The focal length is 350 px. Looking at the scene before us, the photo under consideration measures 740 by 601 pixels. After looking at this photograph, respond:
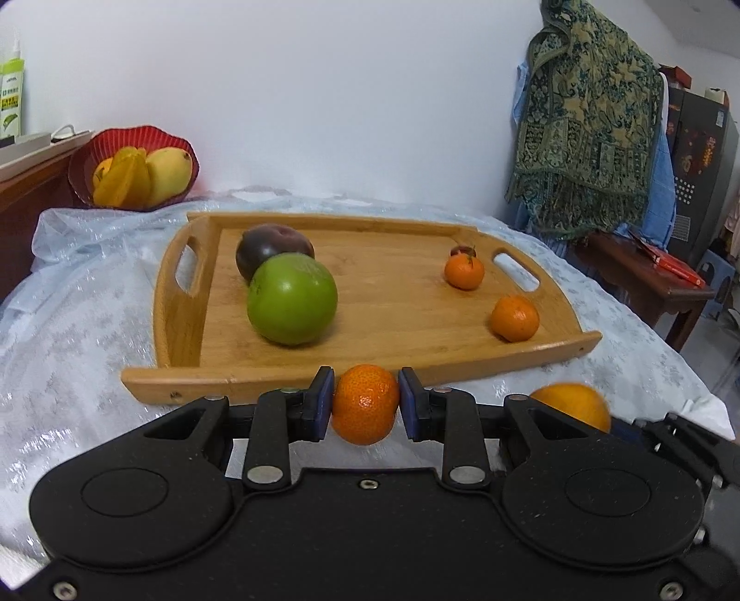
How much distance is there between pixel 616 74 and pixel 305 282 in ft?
3.349

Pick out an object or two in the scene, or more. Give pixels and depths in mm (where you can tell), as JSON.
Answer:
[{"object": "silvery snowflake tablecloth", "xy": [70, 324]}, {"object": "red basket", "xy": [83, 171], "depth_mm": 357}, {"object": "green apple", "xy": [292, 305], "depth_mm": 202}, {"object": "dark plum-like fruit", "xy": [273, 248]}, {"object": "small red fruit", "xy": [463, 251]}, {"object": "small mandarin", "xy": [366, 402], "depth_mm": 126}]

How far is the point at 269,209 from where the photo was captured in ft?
1.542

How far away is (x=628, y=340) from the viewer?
340mm

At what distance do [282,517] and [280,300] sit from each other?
0.523ft

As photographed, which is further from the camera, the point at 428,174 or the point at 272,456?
the point at 428,174

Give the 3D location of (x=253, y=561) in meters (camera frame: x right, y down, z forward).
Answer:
(-0.017, 0.041, 0.038)

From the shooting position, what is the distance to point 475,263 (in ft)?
1.079

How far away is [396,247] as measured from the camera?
0.404 meters

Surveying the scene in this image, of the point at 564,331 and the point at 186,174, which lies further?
the point at 186,174

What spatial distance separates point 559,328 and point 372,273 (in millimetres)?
191

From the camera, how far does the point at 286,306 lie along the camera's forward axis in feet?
0.660

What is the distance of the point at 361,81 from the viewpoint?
0.588 meters

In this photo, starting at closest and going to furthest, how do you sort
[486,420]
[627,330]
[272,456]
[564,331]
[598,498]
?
[598,498], [272,456], [486,420], [564,331], [627,330]

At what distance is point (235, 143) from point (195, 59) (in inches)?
7.56

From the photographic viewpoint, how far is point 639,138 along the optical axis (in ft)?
2.337

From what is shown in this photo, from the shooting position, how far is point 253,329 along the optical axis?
9.29 inches

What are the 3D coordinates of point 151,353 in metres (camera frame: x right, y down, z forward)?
(-0.149, 0.043, 0.202)
